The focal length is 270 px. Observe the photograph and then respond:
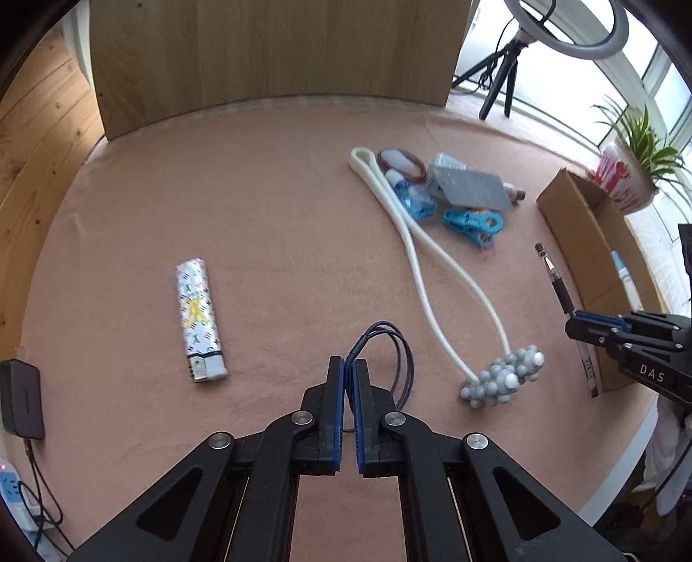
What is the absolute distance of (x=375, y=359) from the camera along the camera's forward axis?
163mm

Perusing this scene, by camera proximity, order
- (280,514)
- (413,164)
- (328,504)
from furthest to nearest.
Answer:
(413,164)
(328,504)
(280,514)

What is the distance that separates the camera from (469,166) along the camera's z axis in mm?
268

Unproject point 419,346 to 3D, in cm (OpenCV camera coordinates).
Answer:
(4.9, 3.5, 17.1)

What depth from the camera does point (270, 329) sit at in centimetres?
16.3

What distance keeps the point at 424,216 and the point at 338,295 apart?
10.5 centimetres

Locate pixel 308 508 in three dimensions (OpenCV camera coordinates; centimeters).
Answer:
(-2.2, 12.8, 12.0)

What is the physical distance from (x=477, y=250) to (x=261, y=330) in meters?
0.19

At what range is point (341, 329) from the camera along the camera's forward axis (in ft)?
0.55

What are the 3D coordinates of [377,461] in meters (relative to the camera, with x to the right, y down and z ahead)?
(0.009, 0.047, 0.064)

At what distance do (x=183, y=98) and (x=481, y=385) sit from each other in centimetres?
49.5

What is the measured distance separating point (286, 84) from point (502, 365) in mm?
413

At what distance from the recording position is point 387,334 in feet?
0.56

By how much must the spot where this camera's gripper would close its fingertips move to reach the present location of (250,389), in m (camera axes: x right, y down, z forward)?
(-0.056, 0.023, 0.015)

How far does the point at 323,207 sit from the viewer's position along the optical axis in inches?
8.17

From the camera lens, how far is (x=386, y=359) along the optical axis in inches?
6.47

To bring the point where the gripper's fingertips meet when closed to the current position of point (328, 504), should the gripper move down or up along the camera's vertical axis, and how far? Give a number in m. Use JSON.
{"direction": "down", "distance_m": 0.091}

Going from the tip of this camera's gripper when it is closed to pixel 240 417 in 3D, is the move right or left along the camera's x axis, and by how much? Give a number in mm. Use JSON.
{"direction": "left", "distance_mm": 62}

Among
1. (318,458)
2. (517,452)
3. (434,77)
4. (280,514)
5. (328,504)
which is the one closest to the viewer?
(280,514)

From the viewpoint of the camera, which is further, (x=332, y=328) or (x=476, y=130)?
(x=476, y=130)

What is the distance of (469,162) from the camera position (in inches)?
10.69

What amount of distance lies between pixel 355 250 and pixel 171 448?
18.9cm

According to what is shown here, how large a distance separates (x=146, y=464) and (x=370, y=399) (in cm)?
15.9

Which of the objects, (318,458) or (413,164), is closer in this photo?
(318,458)

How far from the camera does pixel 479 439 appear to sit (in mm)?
64

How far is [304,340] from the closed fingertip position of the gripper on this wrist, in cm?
4.1
